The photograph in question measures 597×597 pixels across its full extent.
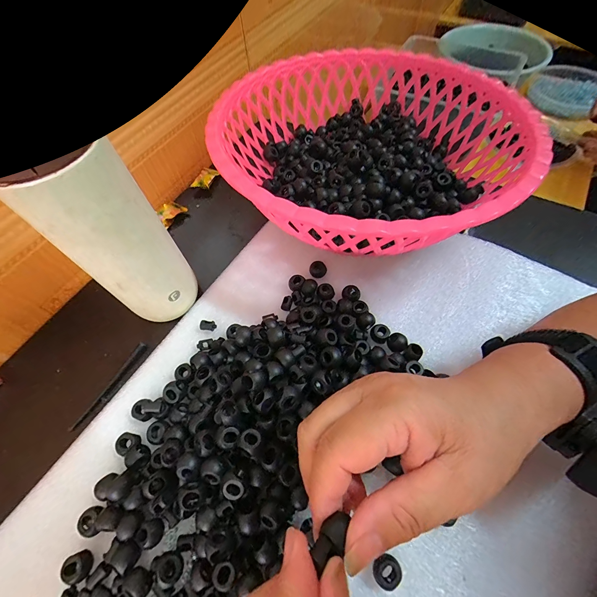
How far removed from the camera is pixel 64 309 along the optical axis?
0.332 m

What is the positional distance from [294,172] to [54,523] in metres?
0.376

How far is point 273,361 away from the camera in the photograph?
230 mm

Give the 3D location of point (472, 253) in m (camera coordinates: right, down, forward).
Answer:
(0.184, -0.047, 0.312)

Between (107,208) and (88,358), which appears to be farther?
(88,358)

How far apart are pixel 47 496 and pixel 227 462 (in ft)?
0.480

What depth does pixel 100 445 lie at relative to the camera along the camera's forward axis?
0.240 m

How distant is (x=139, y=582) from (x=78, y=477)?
0.296 feet

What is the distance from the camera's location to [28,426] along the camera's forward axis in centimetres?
30.5

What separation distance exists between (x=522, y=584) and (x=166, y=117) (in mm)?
512

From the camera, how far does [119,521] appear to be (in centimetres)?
20.6

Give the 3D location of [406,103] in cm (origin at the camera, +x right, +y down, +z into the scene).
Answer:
(13.7, -24.7, 37.5)

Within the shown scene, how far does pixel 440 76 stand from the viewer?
34.8 centimetres

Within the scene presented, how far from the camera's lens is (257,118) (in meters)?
0.353

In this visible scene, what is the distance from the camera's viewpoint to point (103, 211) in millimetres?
183

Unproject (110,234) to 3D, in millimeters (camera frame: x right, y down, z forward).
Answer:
(-123, -42, 194)

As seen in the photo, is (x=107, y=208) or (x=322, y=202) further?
(x=322, y=202)

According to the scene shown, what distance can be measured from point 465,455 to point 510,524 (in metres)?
0.139

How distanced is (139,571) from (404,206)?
34.9 centimetres

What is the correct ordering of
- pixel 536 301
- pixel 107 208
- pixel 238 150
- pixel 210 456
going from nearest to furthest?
1. pixel 107 208
2. pixel 210 456
3. pixel 536 301
4. pixel 238 150

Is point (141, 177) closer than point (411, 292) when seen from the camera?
No

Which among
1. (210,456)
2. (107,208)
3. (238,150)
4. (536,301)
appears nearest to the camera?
(107,208)

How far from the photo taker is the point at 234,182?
0.235 metres
